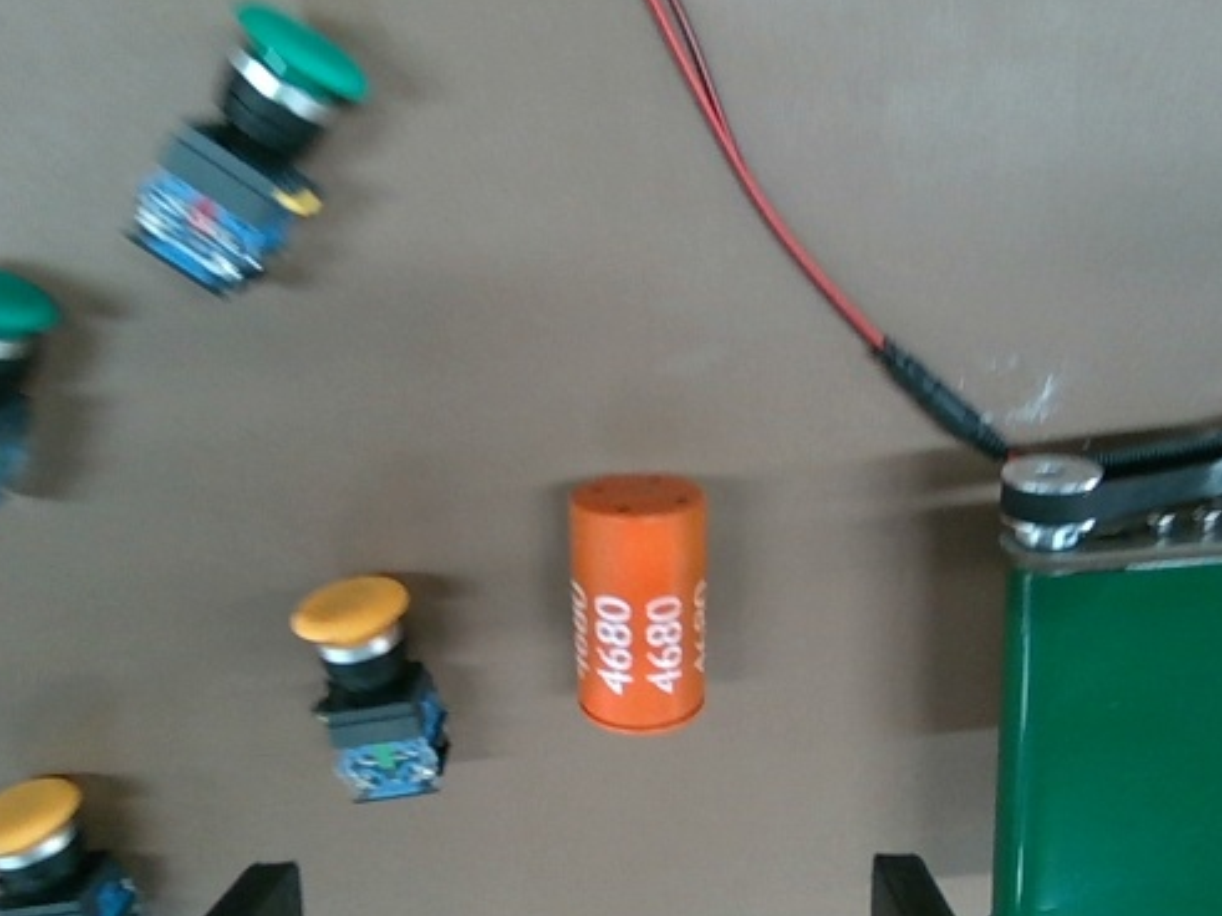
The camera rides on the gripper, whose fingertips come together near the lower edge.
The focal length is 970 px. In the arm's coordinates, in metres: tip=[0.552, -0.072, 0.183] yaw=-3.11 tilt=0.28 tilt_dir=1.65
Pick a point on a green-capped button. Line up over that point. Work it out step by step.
Green-capped button: pixel (289, 48)
Going straight down, the gripper lands at: (614, 539)
Offset right in the image ≈ -0.086 m
Offset up in the image ≈ 0.144 m
Image right, in the arm's axes = (cos(yaw), sin(yaw)) = (cos(-3.11), sin(-3.11)) = (-1.000, -0.032)
Image up, in the arm's axes = (-sin(yaw), cos(yaw)) = (0.032, -1.000)
Move = offset right × image right + offset up × image up = -0.086 × (-1.000, -0.032) + 0.144 × (0.032, -1.000) = (0.091, -0.141) m
Target = tip + move = (0.552, -0.072) + (0.091, -0.141) = (0.643, -0.213) m
Length of the move = √(0.091² + (-0.141)²) = 0.168 m
Lined up already (within 0.02 m)? 0.168 ≥ 0.02, so no
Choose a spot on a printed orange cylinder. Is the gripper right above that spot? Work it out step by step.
Printed orange cylinder: pixel (638, 526)
Going straight down, the gripper lands at: (614, 539)
Offset right in the image ≈ 0.007 m
Offset up in the image ≈ 0.004 m
Image right, in the arm's axes = (cos(yaw), sin(yaw)) = (cos(-3.11), sin(-3.11)) = (-1.000, -0.032)
Image up, in the arm's axes = (-sin(yaw), cos(yaw)) = (0.032, -1.000)
Move = offset right × image right + offset up × image up = 0.007 × (-1.000, -0.032) + 0.004 × (0.032, -1.000) = (-0.007, -0.004) m
Target = tip + move = (0.552, -0.072) + (-0.007, -0.004) = (0.545, -0.076) m
Length of the move = √((-0.007)² + (-0.004)²) = 0.008 m
Lined up (within 0.02 m)? 0.008 < 0.02, so yes
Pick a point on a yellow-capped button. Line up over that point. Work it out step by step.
Yellow-capped button: pixel (344, 613)
Going straight down, the gripper lands at: (614, 539)
Offset right in the image ≈ -0.094 m
Offset up in the image ≈ -0.032 m
Image right, in the arm's axes = (cos(yaw), sin(yaw)) = (cos(-3.11), sin(-3.11)) = (-1.000, -0.032)
Image up, in the arm's axes = (-sin(yaw), cos(yaw)) = (0.032, -1.000)
Move = offset right × image right + offset up × image up = -0.094 × (-1.000, -0.032) + (-0.032) × (0.032, -1.000) = (0.093, 0.035) m
Target = tip + move = (0.552, -0.072) + (0.093, 0.035) = (0.645, -0.037) m
Length of the move = √(0.093² + 0.035²) = 0.099 m
Lined up already (within 0.02 m)? 0.099 ≥ 0.02, so no
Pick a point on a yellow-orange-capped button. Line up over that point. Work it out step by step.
Yellow-orange-capped button: pixel (8, 825)
Going straight down, the gripper lands at: (614, 539)
Offset right in the image ≈ -0.231 m
Offset up in the image ≈ -0.116 m
Image right, in the arm's axes = (cos(yaw), sin(yaw)) = (cos(-3.11), sin(-3.11)) = (-1.000, -0.032)
Image up, in the arm's axes = (-sin(yaw), cos(yaw)) = (0.032, -1.000)
Move = offset right × image right + offset up × image up = -0.231 × (-1.000, -0.032) + (-0.116) × (0.032, -1.000) = (0.227, 0.123) m
Target = tip + move = (0.552, -0.072) + (0.227, 0.123) = (0.779, 0.051) m
Length of the move = √(0.227² + 0.123²) = 0.258 m
Lined up already (within 0.02 m)? 0.258 ≥ 0.02, so no
